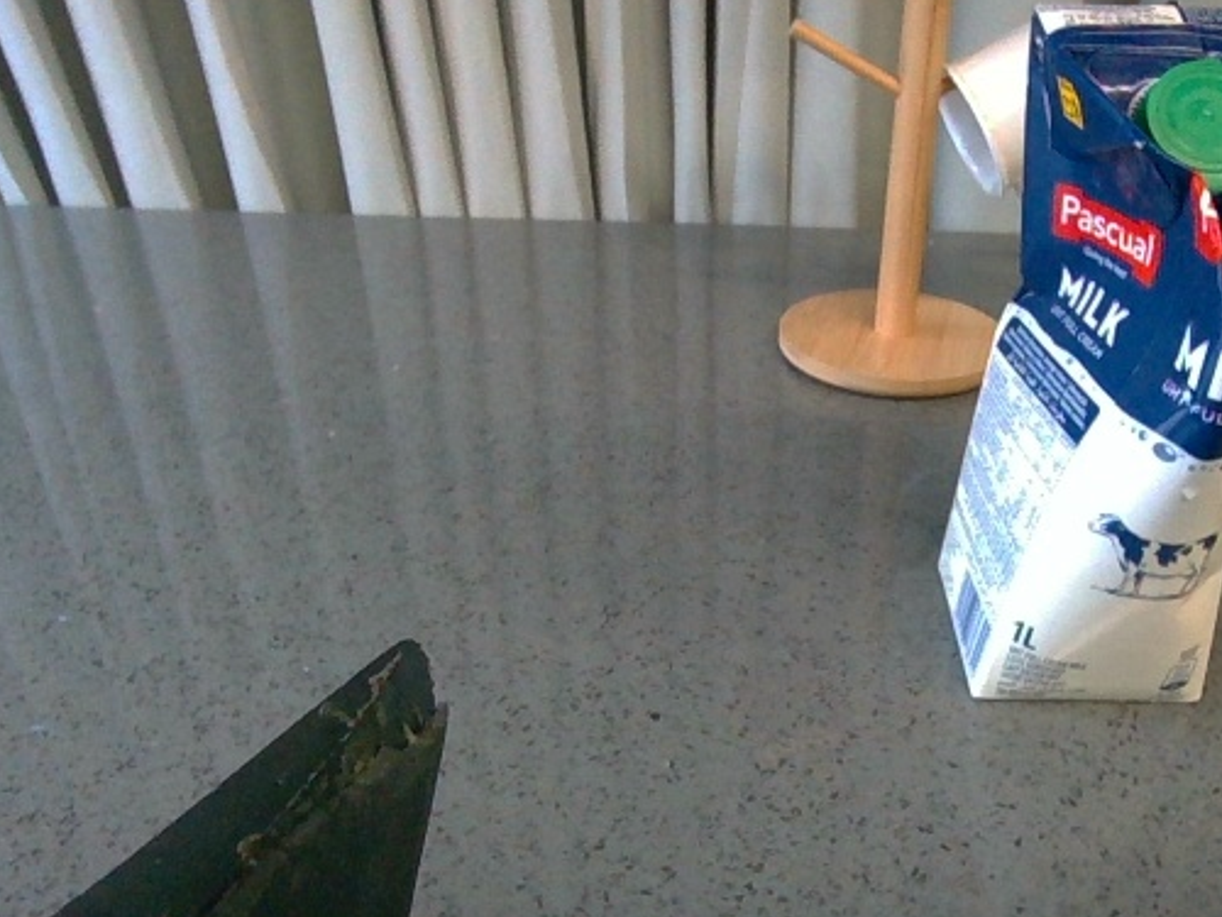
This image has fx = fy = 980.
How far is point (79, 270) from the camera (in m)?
0.619
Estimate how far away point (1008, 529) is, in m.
0.296
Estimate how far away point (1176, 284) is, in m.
0.231
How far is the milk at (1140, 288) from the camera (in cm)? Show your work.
Real size ≈ 19.6 cm
Opposite edges: (1071, 698), (1188, 14)
Apparent size = √((1188 − 1071)² + (698 − 14)²) = 694 px
Distance = focal length × real size ÷ apparent size = 980 × 19.6 ÷ 694 = 27.7 cm
